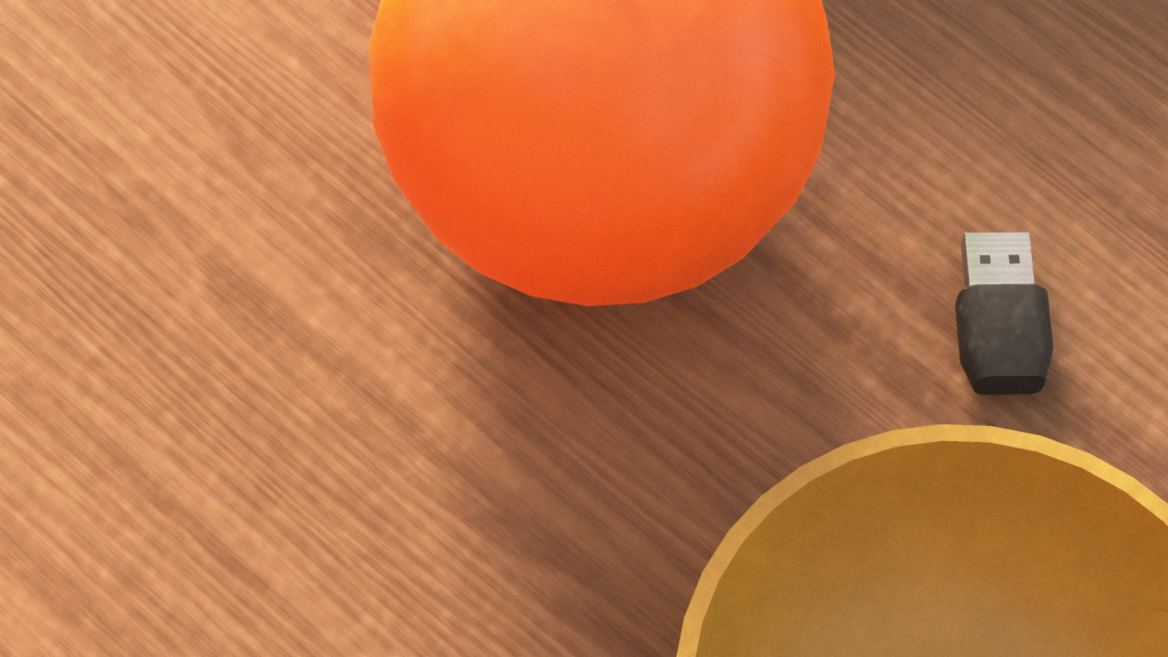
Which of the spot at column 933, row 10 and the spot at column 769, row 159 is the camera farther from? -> the spot at column 933, row 10
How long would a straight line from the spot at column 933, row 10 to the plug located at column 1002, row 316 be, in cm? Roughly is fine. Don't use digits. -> seven centimetres
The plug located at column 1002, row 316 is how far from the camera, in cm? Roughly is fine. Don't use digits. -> fifty-one centimetres
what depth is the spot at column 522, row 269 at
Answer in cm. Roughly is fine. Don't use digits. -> forty-nine centimetres
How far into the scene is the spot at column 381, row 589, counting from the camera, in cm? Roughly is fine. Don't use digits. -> fifty centimetres
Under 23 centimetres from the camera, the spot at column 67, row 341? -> no
